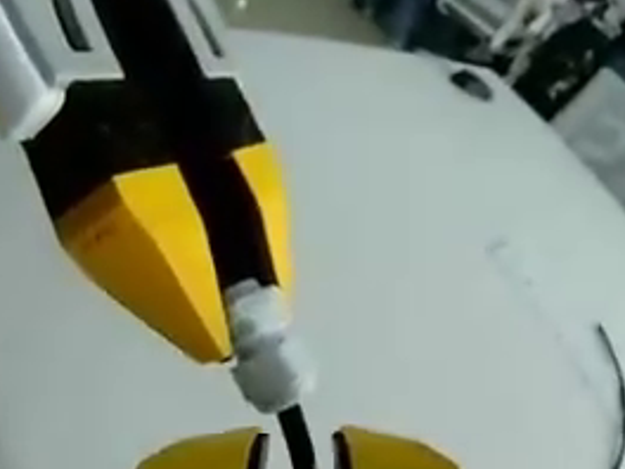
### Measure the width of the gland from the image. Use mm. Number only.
16

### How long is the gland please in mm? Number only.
32

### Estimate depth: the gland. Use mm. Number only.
110

